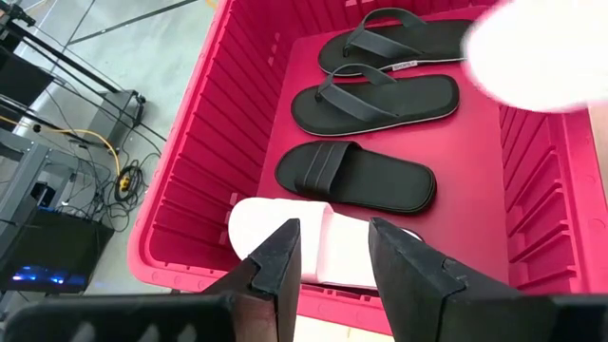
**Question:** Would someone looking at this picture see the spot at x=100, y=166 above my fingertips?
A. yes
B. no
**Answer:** A.

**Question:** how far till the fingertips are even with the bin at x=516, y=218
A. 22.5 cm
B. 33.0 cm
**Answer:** A.

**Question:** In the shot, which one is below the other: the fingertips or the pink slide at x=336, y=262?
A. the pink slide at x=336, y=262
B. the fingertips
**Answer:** A.

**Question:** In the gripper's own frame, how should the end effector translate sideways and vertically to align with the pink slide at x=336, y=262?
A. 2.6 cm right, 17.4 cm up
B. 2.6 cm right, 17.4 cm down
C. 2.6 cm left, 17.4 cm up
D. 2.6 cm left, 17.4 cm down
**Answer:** B.

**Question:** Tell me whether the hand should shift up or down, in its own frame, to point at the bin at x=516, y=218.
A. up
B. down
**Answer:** B.

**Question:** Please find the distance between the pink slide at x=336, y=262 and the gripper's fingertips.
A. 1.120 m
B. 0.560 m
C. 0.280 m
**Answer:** C.

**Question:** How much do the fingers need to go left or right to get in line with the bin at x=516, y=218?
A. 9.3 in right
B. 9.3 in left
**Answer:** A.

